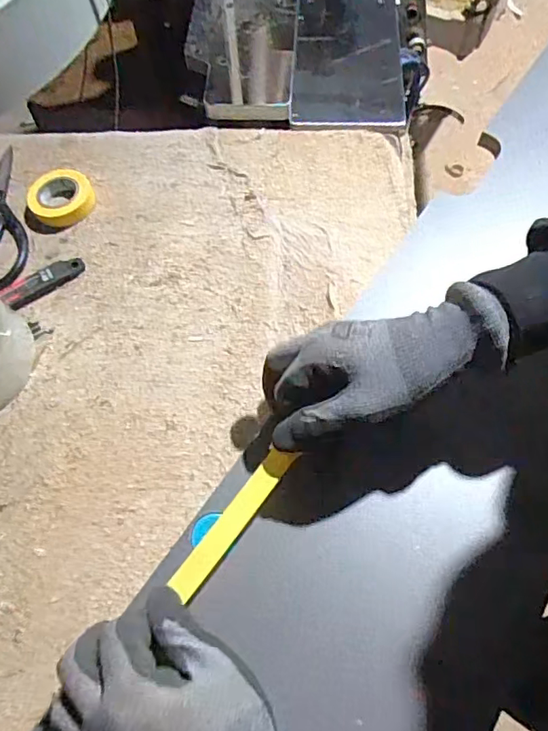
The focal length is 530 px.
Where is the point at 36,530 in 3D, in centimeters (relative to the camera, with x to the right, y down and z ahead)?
(-18.8, 13.0, 41.8)

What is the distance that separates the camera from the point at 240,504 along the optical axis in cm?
36.4

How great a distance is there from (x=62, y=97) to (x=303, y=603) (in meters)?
1.091

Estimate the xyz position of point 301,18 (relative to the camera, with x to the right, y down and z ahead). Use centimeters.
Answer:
(3.7, -46.4, 70.8)

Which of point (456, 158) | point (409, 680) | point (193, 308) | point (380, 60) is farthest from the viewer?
point (456, 158)

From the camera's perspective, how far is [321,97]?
83.1cm

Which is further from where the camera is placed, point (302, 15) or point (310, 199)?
point (302, 15)

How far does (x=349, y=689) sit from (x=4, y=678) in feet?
0.794

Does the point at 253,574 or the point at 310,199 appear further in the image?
the point at 310,199

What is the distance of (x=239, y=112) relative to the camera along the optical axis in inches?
23.56

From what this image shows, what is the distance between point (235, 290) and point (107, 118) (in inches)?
30.49

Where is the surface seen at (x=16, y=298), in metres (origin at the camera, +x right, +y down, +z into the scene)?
(-0.244, -0.063, 0.501)

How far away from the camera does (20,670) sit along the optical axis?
37.6 centimetres

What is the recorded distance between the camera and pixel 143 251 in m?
0.533

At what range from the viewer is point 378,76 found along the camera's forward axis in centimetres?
81.0

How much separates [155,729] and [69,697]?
0.207 feet

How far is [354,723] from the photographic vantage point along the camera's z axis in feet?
1.087

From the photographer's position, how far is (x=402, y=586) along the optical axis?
0.373m

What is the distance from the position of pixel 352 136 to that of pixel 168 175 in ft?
0.687

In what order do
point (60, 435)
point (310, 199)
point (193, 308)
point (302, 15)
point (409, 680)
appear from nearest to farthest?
point (409, 680) < point (60, 435) < point (193, 308) < point (310, 199) < point (302, 15)

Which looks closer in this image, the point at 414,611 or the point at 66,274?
the point at 414,611

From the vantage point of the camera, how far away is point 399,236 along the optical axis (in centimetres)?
53.1

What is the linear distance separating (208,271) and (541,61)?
448 mm
